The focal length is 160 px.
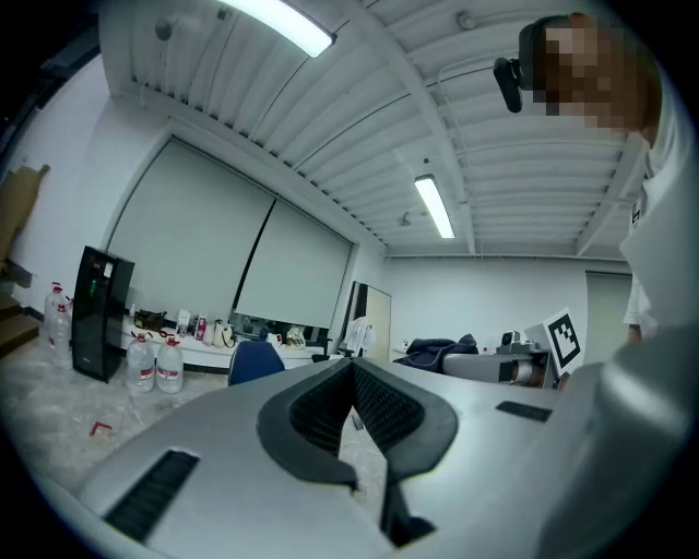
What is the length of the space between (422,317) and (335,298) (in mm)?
1821

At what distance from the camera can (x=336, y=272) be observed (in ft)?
10.89

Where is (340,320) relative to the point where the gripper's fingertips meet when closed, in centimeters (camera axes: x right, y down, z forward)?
(-21.1, 76.1, 304.6)

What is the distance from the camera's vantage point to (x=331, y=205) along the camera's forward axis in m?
2.77

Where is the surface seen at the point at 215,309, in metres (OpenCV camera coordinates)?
(-1.799, 0.410, 1.820)

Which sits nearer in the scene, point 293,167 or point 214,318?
point 214,318

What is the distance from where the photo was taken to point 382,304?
3.53m

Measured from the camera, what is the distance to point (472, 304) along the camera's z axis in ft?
8.60

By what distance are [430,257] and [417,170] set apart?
2183 millimetres

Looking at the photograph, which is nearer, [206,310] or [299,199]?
[206,310]

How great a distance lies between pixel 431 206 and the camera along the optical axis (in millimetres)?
1700

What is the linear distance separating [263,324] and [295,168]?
8.252 ft

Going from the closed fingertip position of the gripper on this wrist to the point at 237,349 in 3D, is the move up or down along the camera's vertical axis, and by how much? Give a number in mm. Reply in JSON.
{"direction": "down", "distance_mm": 458}

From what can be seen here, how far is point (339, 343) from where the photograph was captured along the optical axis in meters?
3.07

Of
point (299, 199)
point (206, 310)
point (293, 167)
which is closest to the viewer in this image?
point (206, 310)

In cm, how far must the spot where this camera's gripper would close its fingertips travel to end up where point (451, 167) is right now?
191.7

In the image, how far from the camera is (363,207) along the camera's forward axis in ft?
9.16

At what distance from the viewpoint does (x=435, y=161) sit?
147.9cm

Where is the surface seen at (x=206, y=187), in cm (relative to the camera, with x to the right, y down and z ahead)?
(-190.4, -121.9, 159.9)

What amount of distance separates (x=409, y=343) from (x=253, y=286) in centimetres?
300.4

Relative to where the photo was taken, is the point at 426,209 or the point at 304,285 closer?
the point at 426,209

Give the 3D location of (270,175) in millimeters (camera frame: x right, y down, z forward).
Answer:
(-1146, -1485, 1988)

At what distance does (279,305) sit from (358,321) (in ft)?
4.34

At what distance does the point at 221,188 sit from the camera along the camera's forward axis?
1.74 metres

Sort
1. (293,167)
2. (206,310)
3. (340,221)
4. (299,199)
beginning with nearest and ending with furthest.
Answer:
(206,310) < (293,167) < (299,199) < (340,221)

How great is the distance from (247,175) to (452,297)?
13.410 ft

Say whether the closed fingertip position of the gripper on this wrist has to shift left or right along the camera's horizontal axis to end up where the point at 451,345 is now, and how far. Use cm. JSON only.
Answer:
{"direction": "right", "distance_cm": 10.5}
